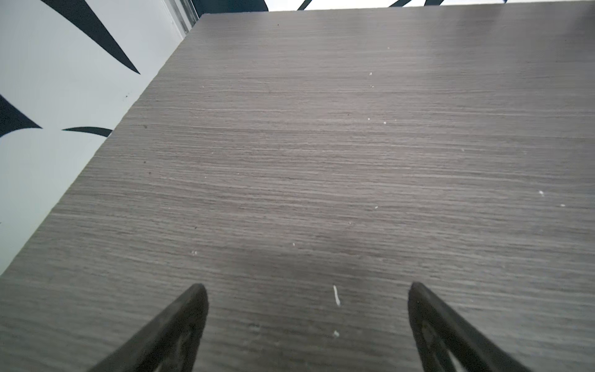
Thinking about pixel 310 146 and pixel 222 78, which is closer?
pixel 310 146

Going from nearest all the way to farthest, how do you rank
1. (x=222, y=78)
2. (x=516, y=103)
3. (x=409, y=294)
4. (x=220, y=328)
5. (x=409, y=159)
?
(x=409, y=294) → (x=220, y=328) → (x=409, y=159) → (x=516, y=103) → (x=222, y=78)

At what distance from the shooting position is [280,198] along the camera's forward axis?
0.550 ft

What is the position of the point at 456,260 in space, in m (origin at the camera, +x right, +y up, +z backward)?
(0.097, -0.050, -0.135)

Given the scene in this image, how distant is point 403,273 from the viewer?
13.3 centimetres

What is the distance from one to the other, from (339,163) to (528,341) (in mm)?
147

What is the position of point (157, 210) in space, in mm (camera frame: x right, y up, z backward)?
(-122, -25, -171)

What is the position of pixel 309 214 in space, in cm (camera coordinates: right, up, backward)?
(0.3, -2.6, -15.9)

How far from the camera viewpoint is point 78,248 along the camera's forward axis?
159 millimetres

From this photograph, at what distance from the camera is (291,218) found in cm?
15.8

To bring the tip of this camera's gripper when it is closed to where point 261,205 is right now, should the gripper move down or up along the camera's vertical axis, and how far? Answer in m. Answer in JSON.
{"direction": "up", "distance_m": 0.030}

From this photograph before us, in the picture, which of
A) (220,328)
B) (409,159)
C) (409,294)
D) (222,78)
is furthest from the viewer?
(222,78)

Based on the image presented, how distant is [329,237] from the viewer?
148 mm

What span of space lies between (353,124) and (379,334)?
15.8 centimetres

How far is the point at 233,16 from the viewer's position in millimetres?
351

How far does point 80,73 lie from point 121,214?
0.200 meters

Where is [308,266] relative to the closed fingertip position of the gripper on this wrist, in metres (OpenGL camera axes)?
(0.003, -0.005, -0.045)

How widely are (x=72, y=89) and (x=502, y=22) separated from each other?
1.801ft

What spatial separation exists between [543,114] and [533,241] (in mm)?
130

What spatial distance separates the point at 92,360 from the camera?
0.122 meters

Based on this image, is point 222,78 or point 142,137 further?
point 222,78

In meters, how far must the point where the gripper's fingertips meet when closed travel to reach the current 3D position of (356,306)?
0.050

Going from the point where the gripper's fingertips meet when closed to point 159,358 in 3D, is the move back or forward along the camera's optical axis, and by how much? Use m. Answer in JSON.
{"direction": "back", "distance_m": 0.027}

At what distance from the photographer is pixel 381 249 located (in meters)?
0.141

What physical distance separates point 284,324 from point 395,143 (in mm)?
158

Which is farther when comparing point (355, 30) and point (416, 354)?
point (355, 30)

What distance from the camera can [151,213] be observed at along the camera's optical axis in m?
0.170
